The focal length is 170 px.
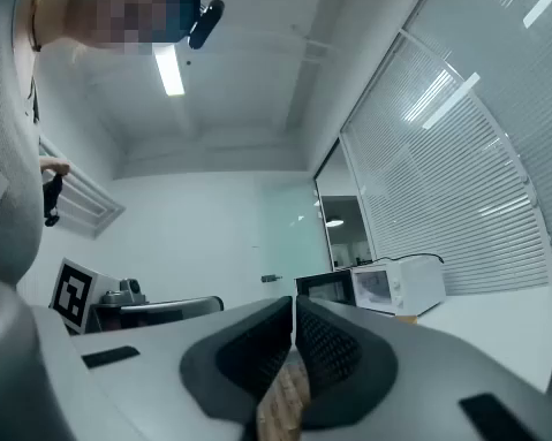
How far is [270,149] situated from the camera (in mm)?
2712

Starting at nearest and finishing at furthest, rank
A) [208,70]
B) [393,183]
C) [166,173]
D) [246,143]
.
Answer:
[393,183], [208,70], [166,173], [246,143]

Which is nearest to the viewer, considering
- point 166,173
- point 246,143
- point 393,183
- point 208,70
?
point 393,183

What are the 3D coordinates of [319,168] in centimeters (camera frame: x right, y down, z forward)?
(59.6, -71.5, 227.8)

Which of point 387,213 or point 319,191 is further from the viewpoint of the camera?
point 319,191

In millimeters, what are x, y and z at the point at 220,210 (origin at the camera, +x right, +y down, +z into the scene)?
(-717, -130, 2228)

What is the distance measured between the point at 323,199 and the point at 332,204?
6.63 inches

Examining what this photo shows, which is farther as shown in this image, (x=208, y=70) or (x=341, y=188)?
(x=341, y=188)

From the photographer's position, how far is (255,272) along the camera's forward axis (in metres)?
2.011

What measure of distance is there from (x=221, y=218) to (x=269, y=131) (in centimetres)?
173.5

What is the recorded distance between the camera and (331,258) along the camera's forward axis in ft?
7.036

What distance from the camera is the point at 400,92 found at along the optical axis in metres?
0.817

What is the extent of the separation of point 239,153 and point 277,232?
4.586ft

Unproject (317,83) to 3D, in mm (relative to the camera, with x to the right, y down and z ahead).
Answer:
(532, -1896, 1962)

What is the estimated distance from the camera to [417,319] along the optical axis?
1.698ft

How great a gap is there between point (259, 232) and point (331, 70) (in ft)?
7.059

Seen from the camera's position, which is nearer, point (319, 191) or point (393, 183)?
point (393, 183)

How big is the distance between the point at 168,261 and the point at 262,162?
1870mm

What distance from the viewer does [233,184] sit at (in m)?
2.370

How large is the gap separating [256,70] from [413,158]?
2164 millimetres

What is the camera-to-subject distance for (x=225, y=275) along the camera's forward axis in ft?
6.459

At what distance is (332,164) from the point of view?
210.5cm

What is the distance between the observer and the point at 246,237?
7.011 ft
